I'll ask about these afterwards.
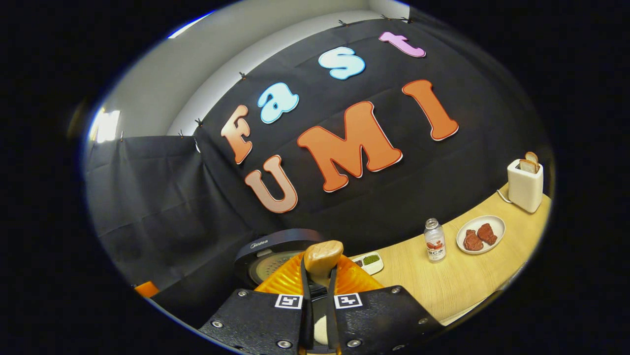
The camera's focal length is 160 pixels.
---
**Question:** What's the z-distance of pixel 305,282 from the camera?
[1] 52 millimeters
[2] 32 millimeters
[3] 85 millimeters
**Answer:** 3

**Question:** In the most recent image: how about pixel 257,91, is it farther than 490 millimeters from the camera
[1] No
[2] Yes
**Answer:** 2

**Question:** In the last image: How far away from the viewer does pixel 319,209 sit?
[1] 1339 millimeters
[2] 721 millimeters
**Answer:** 2

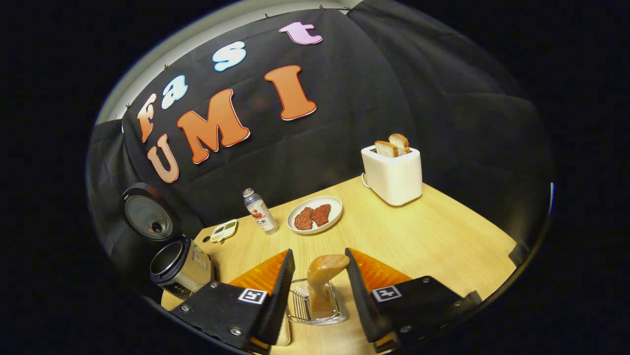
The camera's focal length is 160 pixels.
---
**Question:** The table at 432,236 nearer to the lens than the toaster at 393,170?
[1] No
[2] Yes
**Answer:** 2

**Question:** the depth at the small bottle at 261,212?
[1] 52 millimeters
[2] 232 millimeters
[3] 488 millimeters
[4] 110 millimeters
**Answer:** 3

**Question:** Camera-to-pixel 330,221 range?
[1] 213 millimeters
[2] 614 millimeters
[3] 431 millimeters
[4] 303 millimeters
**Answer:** 3

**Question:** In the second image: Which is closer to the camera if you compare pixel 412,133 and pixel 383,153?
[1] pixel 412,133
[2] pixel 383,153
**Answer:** 2

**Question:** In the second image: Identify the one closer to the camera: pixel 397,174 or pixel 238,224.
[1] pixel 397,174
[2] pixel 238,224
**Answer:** 1

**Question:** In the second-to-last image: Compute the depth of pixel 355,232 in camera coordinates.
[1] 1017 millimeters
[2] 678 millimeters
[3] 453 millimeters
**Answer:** 2

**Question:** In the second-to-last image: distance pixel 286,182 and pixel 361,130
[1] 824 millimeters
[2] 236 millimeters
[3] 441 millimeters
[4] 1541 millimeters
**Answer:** 3

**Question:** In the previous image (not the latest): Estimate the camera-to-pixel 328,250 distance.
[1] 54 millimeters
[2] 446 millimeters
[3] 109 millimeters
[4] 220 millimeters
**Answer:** 3

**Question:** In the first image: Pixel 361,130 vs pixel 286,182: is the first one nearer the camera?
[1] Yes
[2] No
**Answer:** 1

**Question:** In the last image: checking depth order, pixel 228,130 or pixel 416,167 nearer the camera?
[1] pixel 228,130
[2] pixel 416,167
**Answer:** 2

